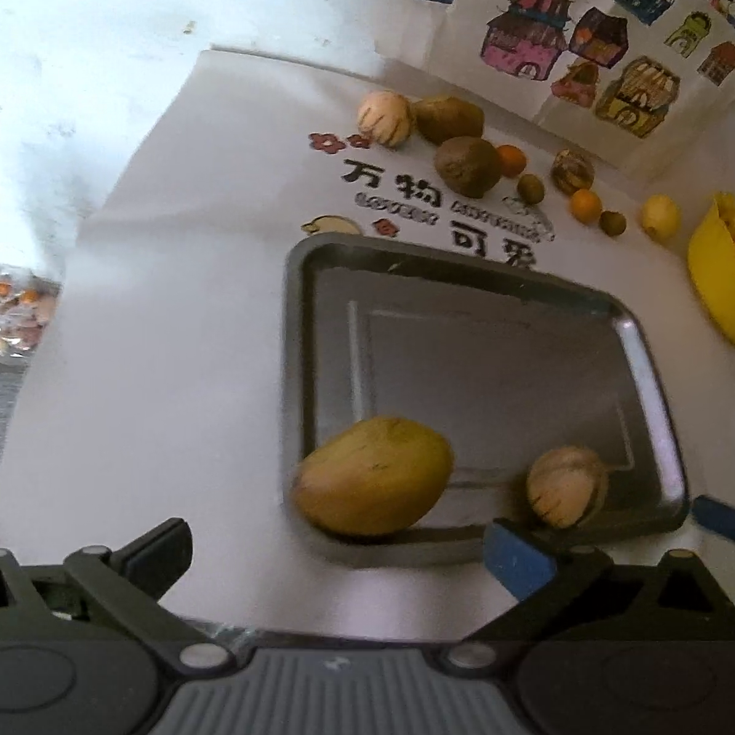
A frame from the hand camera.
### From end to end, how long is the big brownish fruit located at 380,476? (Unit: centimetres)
The object referred to as the big brownish fruit located at 380,476 is roughly 7.2 centimetres long.

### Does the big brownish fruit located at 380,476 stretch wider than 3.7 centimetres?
yes

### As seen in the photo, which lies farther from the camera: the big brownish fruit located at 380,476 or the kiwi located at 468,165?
Between the big brownish fruit located at 380,476 and the kiwi located at 468,165, the more distant from the lens is the kiwi.

